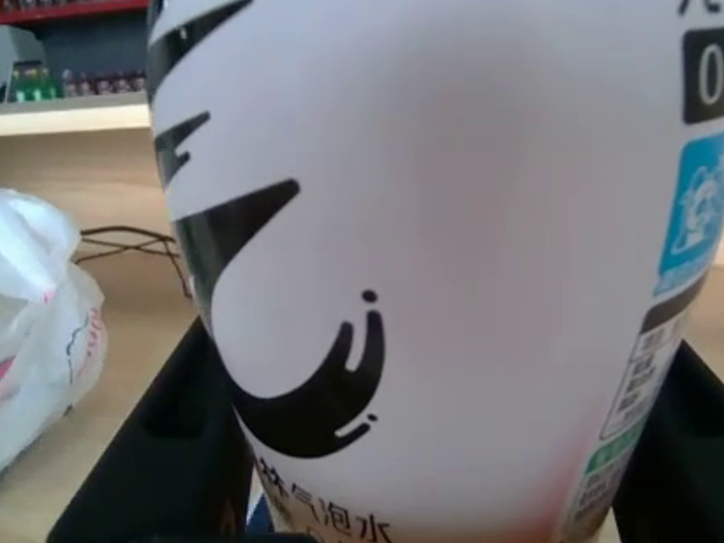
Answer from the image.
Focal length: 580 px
* **depth to the spot at (145, 452):** 7.5 cm
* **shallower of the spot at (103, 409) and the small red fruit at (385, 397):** No small red fruit in this image
* **bottle pixel:** (432, 270)
